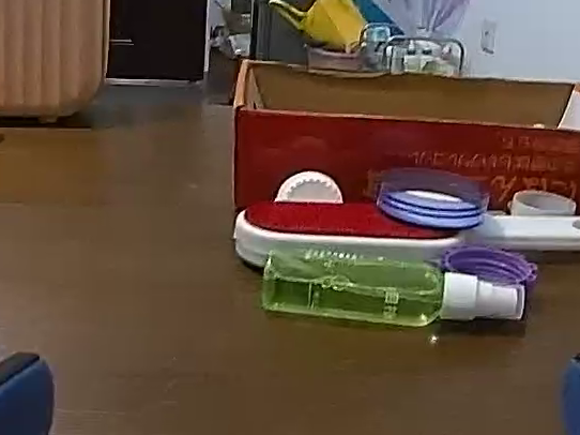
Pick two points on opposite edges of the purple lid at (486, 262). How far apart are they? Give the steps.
Real size: about 5.2 cm
Opposite edges: (447, 252), (536, 277)
Size in pixels = sqrt((536 - 447)^2 + (277 - 252)^2) = 92 px
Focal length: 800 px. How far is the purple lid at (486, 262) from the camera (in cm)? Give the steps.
Depth = focal length * real size / size in pixels = 800 * 5.2 / 92 = 45.2 cm
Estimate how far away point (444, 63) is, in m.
2.341
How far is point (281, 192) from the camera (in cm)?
49.0
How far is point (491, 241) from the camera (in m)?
0.476
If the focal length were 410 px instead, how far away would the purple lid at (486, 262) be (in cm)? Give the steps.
Depth = focal length * real size / size in pixels = 410 * 5.2 / 92 = 23.2 cm
